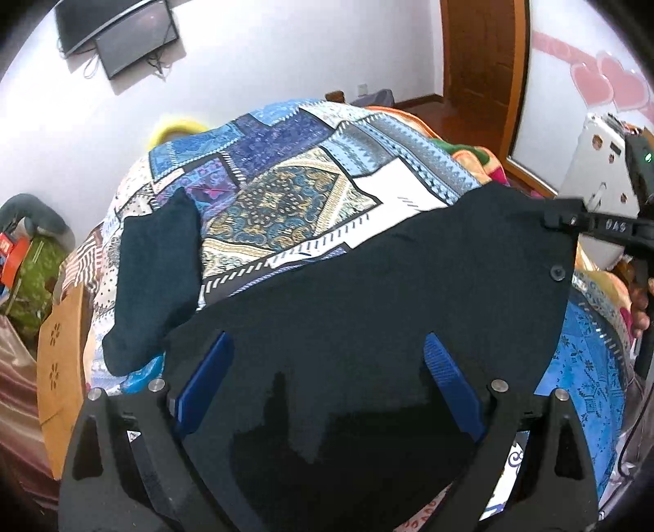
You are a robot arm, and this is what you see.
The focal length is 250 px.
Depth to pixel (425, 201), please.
About 0.314 metres
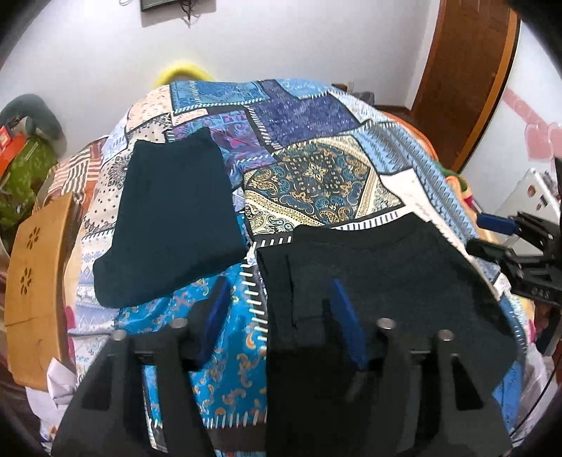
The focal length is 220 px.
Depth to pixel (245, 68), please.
About 1.065 metres
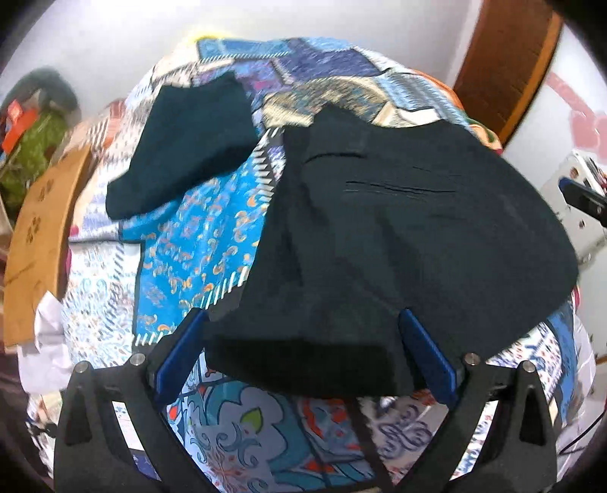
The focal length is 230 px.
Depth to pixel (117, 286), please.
About 0.219 metres
